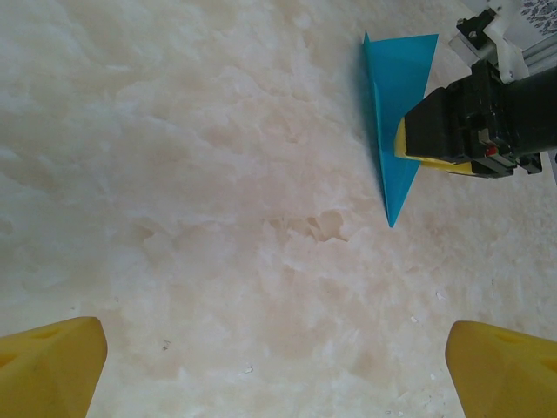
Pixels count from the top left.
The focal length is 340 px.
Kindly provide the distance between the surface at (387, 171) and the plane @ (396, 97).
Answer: My estimate is 80 mm.
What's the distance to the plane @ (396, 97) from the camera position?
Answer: I'd estimate 349 mm.
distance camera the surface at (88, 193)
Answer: The camera is 192 mm from the surface at (88, 193).
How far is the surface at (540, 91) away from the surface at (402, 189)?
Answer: 132 mm or so.
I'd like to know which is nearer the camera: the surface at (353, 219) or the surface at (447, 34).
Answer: It looks like the surface at (353, 219) is nearer.
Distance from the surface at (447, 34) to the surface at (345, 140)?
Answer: Somewhere around 344 mm.
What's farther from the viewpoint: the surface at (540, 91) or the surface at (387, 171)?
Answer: The surface at (387, 171) is the farther one.
